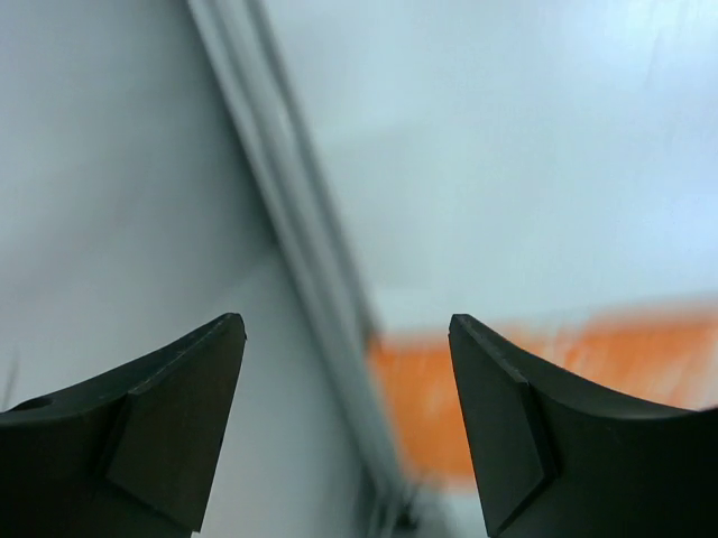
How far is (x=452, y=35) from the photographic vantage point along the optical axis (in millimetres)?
224

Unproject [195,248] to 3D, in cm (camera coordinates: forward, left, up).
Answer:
(31.4, 11.7, 1.6)

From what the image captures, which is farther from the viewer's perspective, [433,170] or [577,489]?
[433,170]

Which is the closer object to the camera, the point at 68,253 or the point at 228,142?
the point at 68,253

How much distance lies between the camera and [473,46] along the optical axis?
224 mm

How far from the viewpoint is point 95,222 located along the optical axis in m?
0.243

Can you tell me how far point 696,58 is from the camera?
207mm

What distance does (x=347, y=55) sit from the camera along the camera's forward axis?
0.782 ft

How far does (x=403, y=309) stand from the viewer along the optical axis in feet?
0.975

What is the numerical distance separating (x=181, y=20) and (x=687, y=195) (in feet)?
1.115

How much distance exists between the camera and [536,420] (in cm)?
7.7

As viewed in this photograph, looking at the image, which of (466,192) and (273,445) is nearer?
(466,192)

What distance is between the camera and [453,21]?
0.221m

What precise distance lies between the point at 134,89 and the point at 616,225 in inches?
12.02

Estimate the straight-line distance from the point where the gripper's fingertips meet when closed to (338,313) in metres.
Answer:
0.165

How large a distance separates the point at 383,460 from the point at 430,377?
0.099 meters

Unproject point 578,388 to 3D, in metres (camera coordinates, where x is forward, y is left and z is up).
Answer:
(0.082, -0.041, -0.022)

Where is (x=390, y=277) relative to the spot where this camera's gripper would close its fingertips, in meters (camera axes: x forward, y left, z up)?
(0.139, -0.026, 0.012)

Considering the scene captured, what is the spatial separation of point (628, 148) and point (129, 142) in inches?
11.32

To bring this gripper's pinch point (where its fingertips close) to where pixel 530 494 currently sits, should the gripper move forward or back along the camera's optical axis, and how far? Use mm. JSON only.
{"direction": "back", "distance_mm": 69}

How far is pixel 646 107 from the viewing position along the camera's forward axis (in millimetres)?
219

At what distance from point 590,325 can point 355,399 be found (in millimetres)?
176

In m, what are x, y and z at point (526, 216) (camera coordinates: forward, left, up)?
(0.255, -0.096, 0.031)

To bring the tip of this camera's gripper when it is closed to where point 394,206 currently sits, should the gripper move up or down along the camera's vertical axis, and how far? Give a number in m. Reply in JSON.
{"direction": "up", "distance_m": 0.055}

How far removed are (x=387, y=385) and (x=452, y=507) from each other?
13.4 cm

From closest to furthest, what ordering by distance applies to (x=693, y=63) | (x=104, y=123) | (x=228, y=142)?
1. (x=693, y=63)
2. (x=104, y=123)
3. (x=228, y=142)

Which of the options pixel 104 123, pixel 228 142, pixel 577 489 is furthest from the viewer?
pixel 228 142
